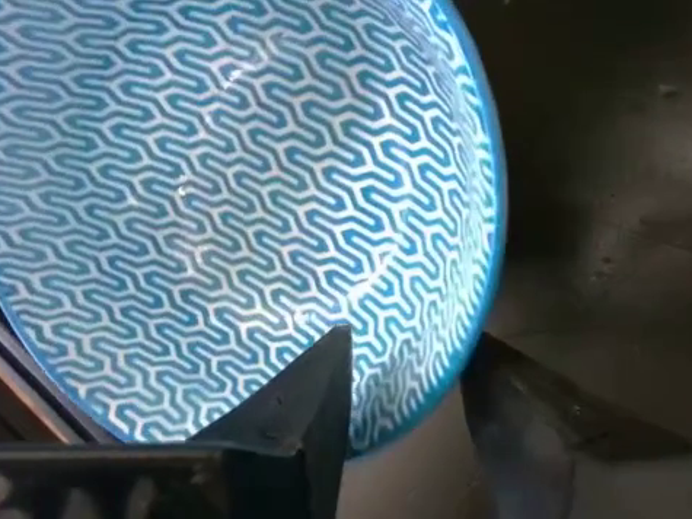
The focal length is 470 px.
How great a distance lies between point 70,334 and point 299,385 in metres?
0.086

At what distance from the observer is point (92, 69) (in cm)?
11.9

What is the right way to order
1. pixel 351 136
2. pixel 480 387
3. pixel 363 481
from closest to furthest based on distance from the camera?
pixel 480 387
pixel 351 136
pixel 363 481

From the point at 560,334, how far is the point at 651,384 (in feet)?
0.092

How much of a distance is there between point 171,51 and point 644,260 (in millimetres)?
134

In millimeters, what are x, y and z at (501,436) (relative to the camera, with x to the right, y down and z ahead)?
(27, 31, 80)

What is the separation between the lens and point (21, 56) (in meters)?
0.114

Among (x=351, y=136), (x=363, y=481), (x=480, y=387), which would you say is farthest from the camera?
(x=363, y=481)

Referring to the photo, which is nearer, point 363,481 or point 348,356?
point 348,356

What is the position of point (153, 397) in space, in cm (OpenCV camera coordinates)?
(-5.1, 3.7, 12.7)

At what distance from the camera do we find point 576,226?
125mm

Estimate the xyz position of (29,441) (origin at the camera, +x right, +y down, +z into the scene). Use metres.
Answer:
(-0.150, 0.086, 0.227)

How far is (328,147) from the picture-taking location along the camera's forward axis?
12.0 centimetres

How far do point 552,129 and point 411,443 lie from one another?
10.9 cm

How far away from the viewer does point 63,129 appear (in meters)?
0.123

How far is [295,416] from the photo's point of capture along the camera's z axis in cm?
6.5

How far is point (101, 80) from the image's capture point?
0.121 meters

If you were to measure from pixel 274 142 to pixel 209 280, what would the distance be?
1.68 inches

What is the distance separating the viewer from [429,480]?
159 millimetres

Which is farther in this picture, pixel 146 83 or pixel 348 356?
pixel 146 83

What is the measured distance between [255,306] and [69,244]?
0.053 meters

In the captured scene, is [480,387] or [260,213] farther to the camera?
[260,213]

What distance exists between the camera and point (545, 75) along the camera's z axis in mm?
120
